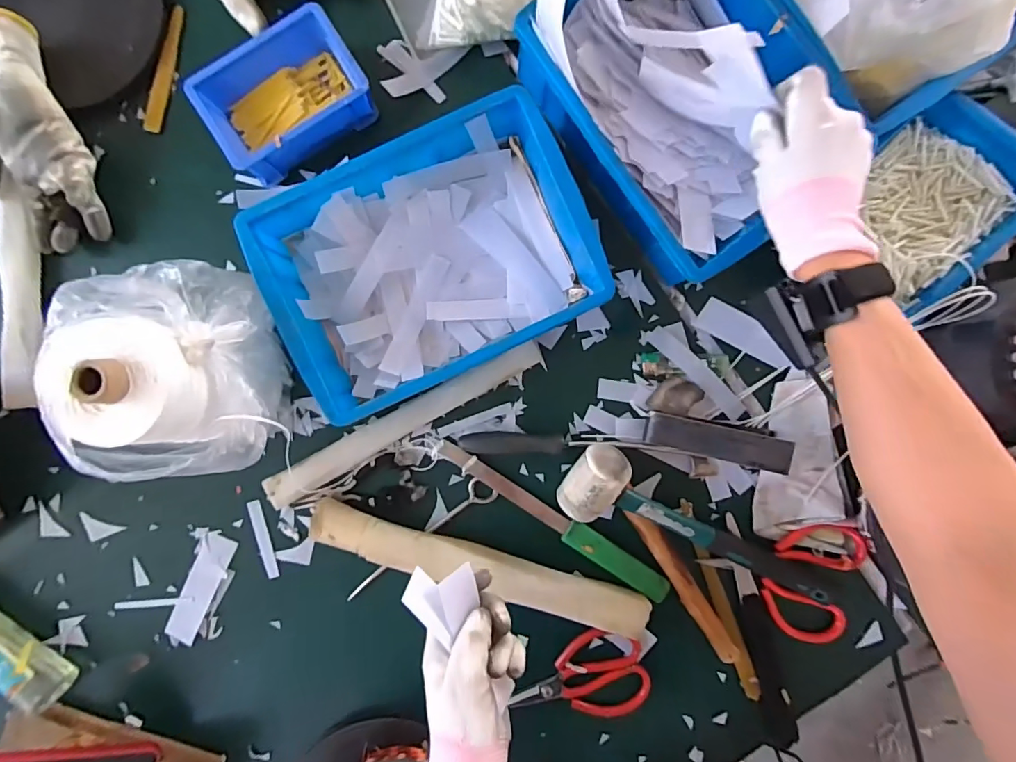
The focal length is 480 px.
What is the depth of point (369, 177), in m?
0.413
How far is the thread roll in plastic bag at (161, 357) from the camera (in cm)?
40.6
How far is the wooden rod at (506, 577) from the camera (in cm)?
47.2
